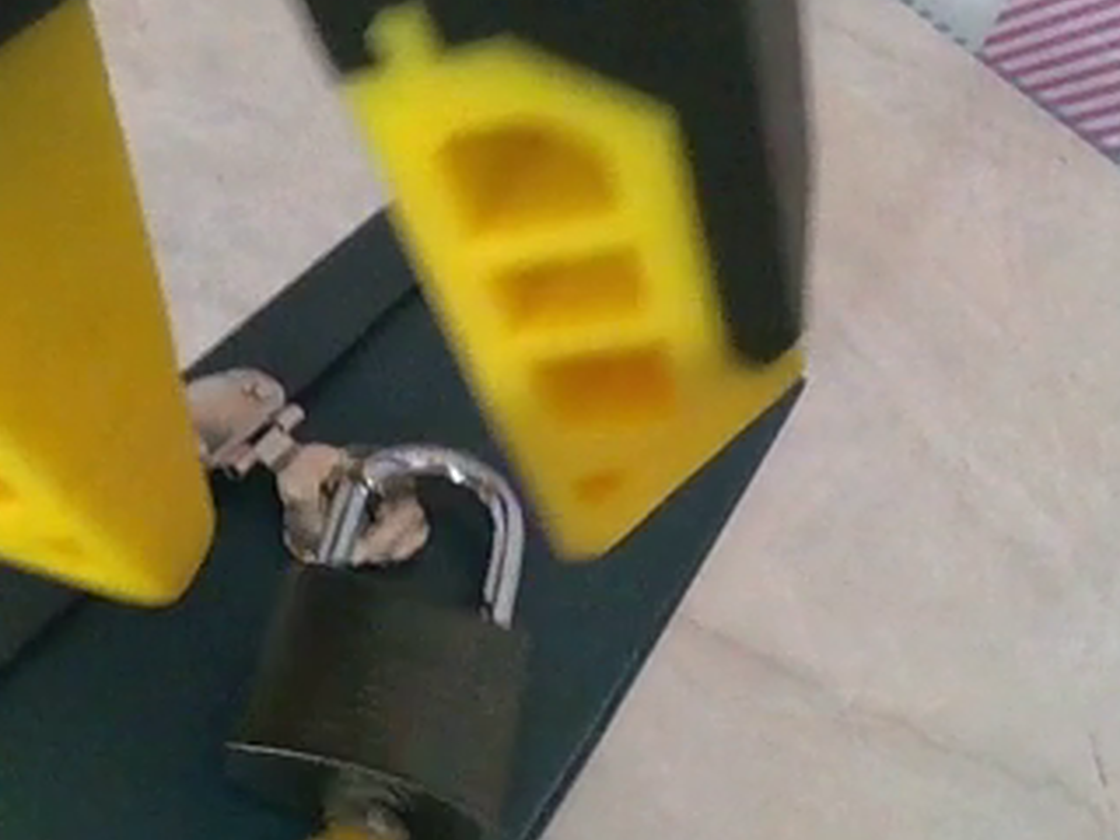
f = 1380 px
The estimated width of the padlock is 3 cm.
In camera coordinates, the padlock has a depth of 15 cm.
